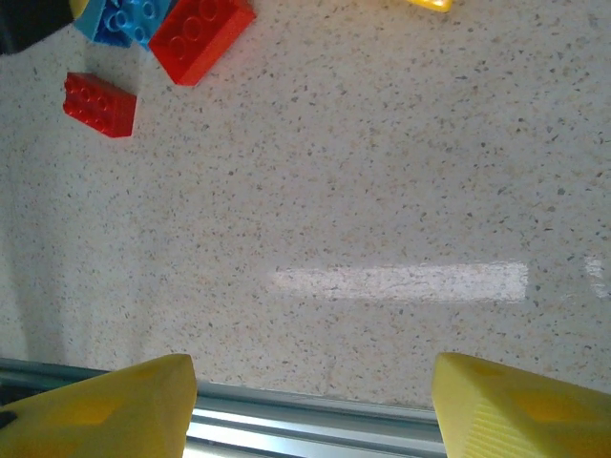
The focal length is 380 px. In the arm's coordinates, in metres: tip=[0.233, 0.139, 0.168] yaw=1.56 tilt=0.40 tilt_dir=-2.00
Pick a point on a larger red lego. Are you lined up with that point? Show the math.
Larger red lego: pixel (200, 29)
Where the gripper would land: (402, 217)
Gap right in the image ≈ -0.118 m
Gap up in the image ≈ 0.111 m
Image right, in the arm's axes = (cos(yaw), sin(yaw)) = (cos(1.56), sin(1.56)) = (0.011, 1.000)
Image up, in the arm's axes = (-sin(yaw), cos(yaw)) = (-1.000, 0.011)
Move = gap right × image right + gap up × image up = -0.118 × (0.011, 1.000) + 0.111 × (-1.000, 0.011) = (-0.112, -0.117) m
New position = tip + move = (0.233, 0.139) + (-0.112, -0.117) = (0.121, 0.022) m
Length of the move = √((-0.112)² + (-0.117)²) = 0.162 m
Lined up (within 0.02 m)? 0.162 ≥ 0.02, so no
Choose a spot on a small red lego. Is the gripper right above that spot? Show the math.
Small red lego: pixel (94, 102)
Where the gripper would land: (402, 217)
Gap right in the image ≈ -0.219 m
Gap up in the image ≈ 0.074 m
Image right, in the arm's axes = (cos(yaw), sin(yaw)) = (cos(1.56), sin(1.56)) = (0.011, 1.000)
Image up, in the arm's axes = (-sin(yaw), cos(yaw)) = (-1.000, 0.011)
Move = gap right × image right + gap up × image up = -0.219 × (0.011, 1.000) + 0.074 × (-1.000, 0.011) = (-0.076, -0.218) m
New position = tip + move = (0.233, 0.139) + (-0.076, -0.218) = (0.157, -0.079) m
Length of the move = √((-0.076)² + (-0.218)²) = 0.231 m
Lined up (within 0.02 m)? 0.231 ≥ 0.02, so no
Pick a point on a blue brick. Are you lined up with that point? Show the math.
Blue brick: pixel (96, 23)
Where the gripper would land: (402, 217)
Gap right in the image ≈ -0.190 m
Gap up in the image ≈ 0.120 m
Image right, in the arm's axes = (cos(yaw), sin(yaw)) = (cos(1.56), sin(1.56)) = (0.011, 1.000)
Image up, in the arm's axes = (-sin(yaw), cos(yaw)) = (-1.000, 0.011)
Move = gap right × image right + gap up × image up = -0.190 × (0.011, 1.000) + 0.120 × (-1.000, 0.011) = (-0.122, -0.189) m
New position = tip + move = (0.233, 0.139) + (-0.122, -0.189) = (0.111, -0.050) m
Length of the move = √((-0.122)² + (-0.189)²) = 0.225 m
Lined up (within 0.02 m)? 0.225 ≥ 0.02, so no
